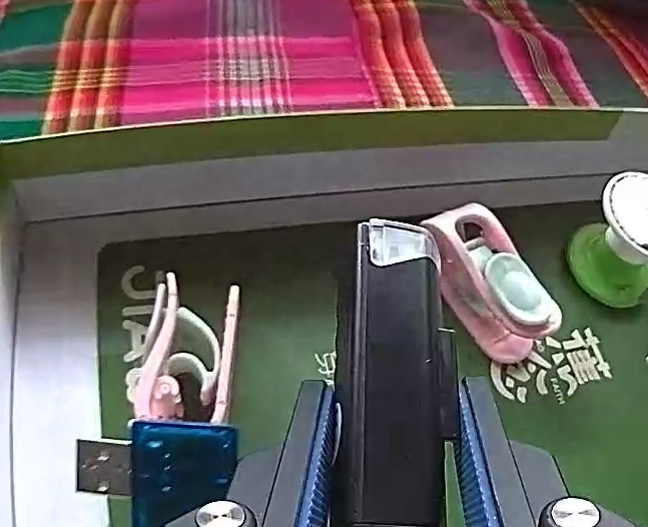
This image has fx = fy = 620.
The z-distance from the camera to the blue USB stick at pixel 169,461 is 11.7 cm.
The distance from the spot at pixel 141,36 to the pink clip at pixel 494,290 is 18.0 cm.
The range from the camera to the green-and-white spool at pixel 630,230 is 16.5 cm.
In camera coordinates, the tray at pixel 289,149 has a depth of 17.9 cm.
